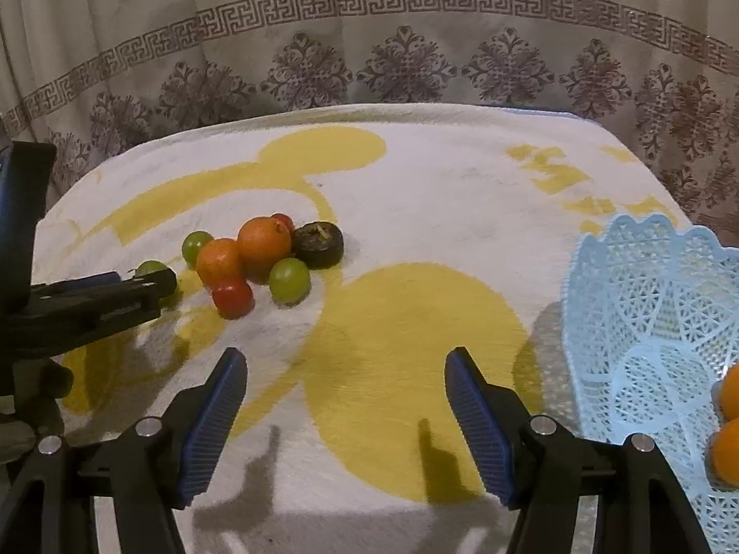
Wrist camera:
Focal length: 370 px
Q1. For my lab report, what is the width of the dark brown round fruit at 318,243?
A. 6.3 cm
B. 10.9 cm
C. 18.7 cm
D. 3.7 cm
A1. D.

Q2. camera to the pale blue lattice basket distance pls
A. 16.9 cm
B. 9.3 cm
A2. A.

